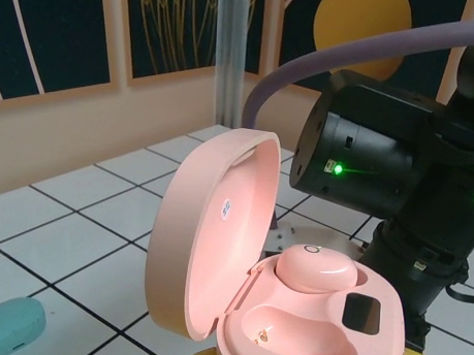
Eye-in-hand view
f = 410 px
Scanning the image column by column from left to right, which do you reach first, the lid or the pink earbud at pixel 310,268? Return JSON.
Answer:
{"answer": "the lid"}
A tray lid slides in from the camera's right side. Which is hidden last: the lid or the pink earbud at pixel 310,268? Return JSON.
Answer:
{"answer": "the lid"}
